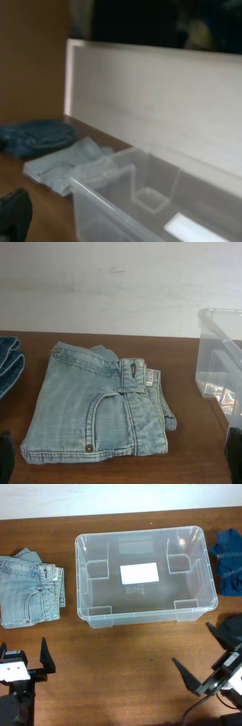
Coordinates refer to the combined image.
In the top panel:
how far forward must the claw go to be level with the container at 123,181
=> around 12.6 in
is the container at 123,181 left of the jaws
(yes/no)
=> yes
